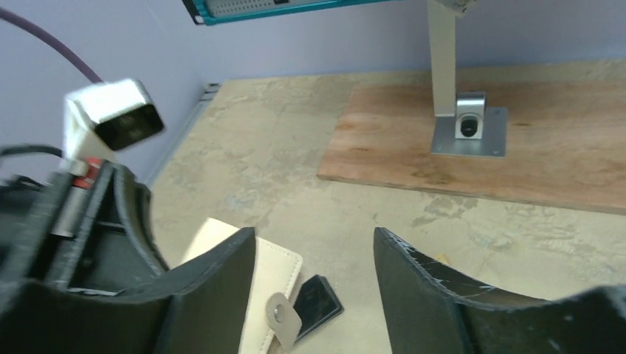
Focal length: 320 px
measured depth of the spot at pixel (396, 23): 58 cm.
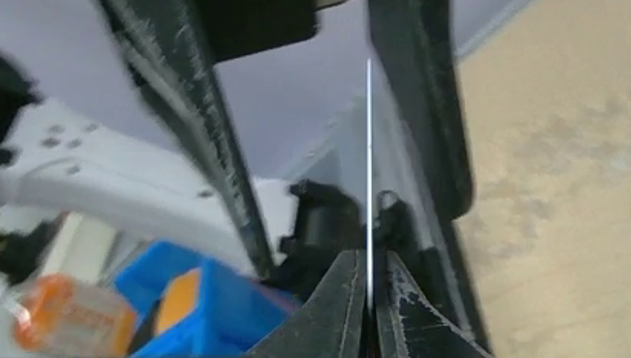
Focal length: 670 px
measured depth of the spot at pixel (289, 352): 9 cm.
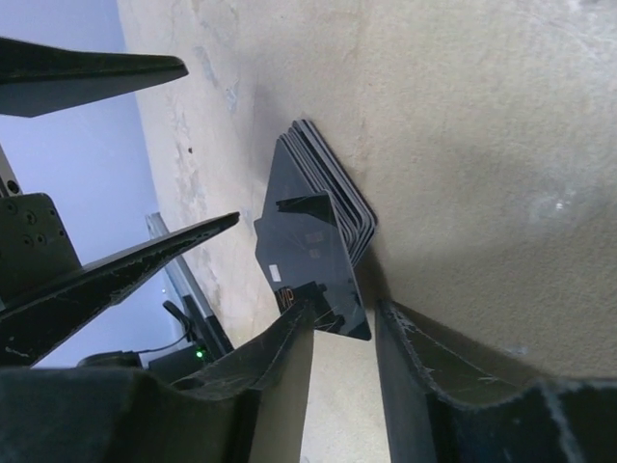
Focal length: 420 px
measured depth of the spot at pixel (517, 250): 9 cm.
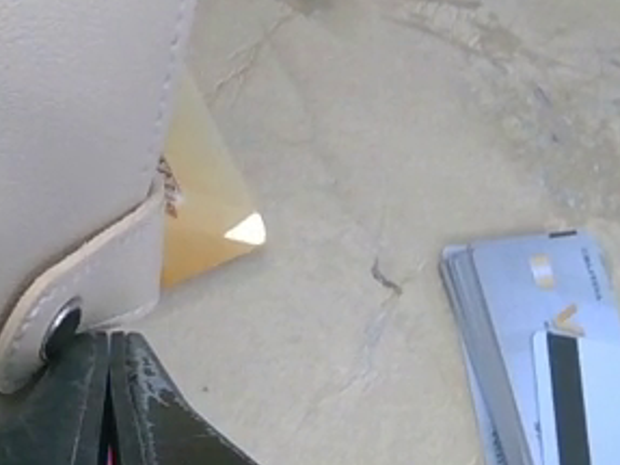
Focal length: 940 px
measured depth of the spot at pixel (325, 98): 33 cm.
